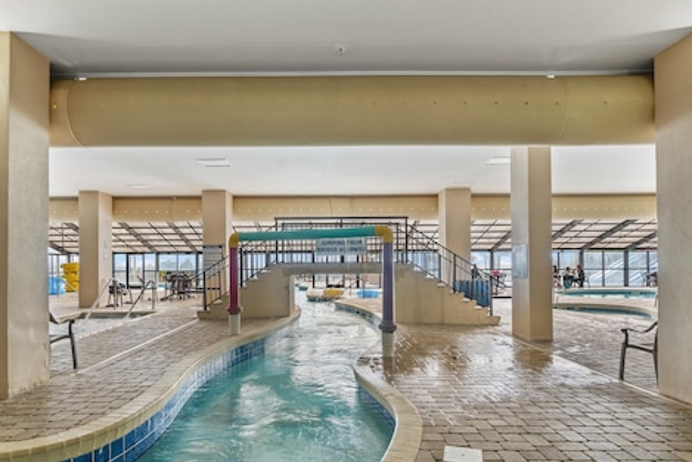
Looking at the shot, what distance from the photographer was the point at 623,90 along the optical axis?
4.37 metres

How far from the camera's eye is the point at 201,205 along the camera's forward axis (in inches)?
503

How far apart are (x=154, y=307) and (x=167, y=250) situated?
11.0 meters

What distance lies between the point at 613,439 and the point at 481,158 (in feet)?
19.6

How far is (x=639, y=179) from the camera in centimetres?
1072

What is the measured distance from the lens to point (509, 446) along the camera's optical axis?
2.79 meters

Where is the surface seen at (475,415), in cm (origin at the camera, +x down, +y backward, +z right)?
(140, -334, 97)

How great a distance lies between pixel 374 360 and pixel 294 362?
5.48ft

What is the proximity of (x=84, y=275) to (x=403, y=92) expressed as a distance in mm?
10565

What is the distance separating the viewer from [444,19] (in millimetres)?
3507

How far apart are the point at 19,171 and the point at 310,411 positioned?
338 cm

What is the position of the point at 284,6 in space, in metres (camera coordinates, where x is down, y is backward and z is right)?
(-1.59, -3.25, -0.45)

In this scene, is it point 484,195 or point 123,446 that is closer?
point 123,446

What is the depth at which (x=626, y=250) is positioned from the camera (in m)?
21.2

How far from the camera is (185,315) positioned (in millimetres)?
9506

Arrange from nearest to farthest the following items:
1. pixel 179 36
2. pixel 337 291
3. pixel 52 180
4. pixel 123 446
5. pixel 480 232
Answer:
1. pixel 123 446
2. pixel 179 36
3. pixel 52 180
4. pixel 337 291
5. pixel 480 232

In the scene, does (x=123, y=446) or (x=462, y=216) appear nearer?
(x=123, y=446)

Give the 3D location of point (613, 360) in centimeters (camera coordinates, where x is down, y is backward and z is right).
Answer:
(155, -538, 317)

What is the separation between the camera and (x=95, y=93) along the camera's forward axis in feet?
13.8

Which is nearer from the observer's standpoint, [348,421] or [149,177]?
[348,421]

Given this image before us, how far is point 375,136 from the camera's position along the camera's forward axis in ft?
14.6

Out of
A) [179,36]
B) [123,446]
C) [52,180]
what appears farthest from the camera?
[52,180]

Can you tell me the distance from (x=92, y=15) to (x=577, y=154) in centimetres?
750
